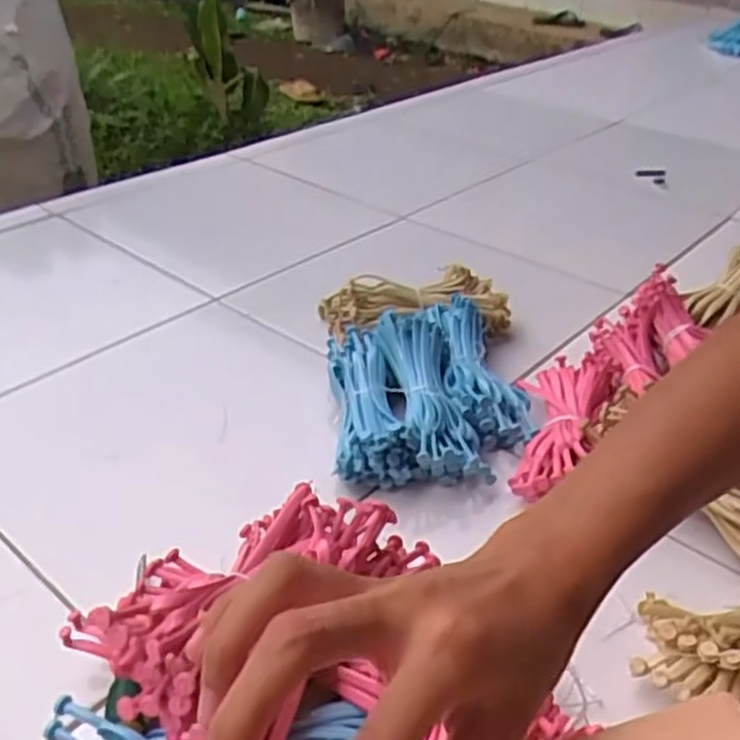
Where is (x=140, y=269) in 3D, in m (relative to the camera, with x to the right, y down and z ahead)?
(-0.315, -0.138, 1.046)

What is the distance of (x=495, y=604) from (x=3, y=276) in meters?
0.979

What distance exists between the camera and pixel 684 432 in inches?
12.42

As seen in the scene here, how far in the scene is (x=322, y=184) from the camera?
4.640 feet

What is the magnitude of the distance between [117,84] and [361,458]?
1776 millimetres

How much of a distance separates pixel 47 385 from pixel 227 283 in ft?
2.757

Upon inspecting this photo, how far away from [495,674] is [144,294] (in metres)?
0.889

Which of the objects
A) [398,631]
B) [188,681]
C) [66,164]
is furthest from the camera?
[66,164]

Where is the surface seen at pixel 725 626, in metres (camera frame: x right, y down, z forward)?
(0.249, 0.180, 0.535)

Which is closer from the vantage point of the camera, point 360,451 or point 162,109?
point 360,451

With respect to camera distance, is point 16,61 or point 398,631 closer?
point 398,631

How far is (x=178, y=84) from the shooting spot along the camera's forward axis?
210.0 centimetres

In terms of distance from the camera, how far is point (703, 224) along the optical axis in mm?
1842

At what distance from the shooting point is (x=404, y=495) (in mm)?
705

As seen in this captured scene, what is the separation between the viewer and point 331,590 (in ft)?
0.754

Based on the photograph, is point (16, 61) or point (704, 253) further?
point (16, 61)

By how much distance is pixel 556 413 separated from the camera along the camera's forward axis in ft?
2.488

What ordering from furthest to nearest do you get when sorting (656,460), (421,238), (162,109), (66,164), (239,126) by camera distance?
(239,126), (162,109), (66,164), (421,238), (656,460)

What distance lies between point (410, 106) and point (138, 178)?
2.157 feet

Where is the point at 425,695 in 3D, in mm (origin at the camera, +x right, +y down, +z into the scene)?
(15, 91, 213)

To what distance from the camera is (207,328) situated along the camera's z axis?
0.903 meters

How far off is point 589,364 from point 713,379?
1.538ft

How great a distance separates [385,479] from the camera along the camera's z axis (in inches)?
26.95
